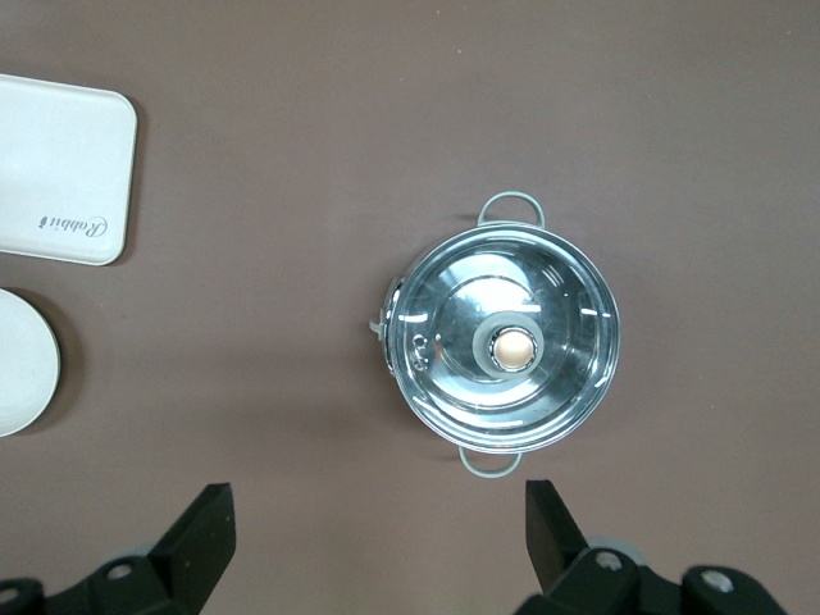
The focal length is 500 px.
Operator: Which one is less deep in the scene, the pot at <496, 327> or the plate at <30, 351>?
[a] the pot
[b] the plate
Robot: a
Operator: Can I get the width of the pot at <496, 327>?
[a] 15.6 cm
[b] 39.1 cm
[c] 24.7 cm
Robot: c
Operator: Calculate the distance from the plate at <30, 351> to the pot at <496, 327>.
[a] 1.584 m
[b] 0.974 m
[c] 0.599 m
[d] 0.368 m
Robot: c
